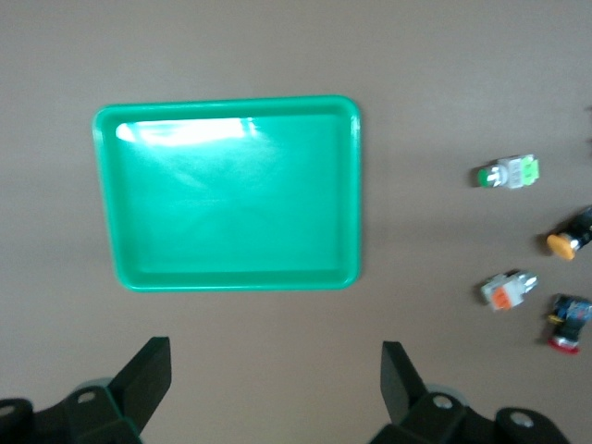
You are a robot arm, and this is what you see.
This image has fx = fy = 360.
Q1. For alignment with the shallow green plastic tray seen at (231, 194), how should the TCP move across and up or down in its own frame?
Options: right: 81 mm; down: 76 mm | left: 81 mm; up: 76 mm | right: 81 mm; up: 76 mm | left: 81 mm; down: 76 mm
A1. left: 81 mm; up: 76 mm

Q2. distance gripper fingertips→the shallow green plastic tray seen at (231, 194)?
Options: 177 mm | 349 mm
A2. 349 mm

